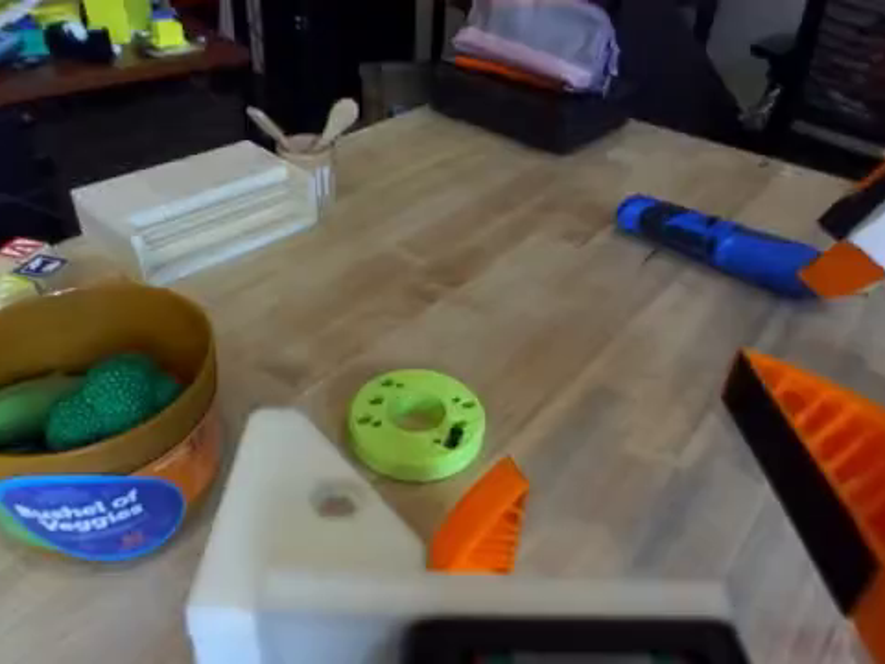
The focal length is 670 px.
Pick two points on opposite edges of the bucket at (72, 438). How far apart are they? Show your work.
Real span ≈ 14.7 cm
Edges: (62, 294), (77, 558)
Apparent span = √((77 − 62)² + (558 − 294)²) = 264 px
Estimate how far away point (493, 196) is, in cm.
73.3
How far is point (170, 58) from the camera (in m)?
1.31
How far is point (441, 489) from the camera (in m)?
0.41
